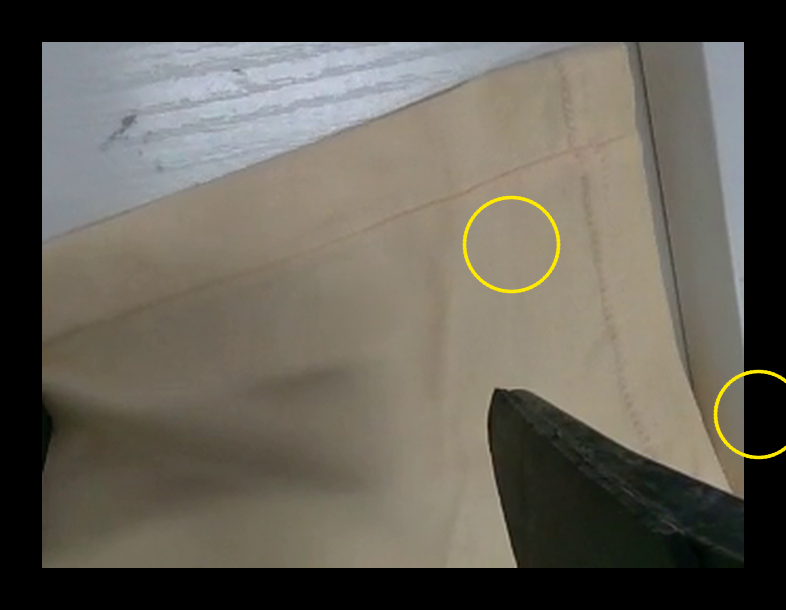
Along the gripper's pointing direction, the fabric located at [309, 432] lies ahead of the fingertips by 0.3 inches.
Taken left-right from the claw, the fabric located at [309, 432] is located 0.3 inches to the right.
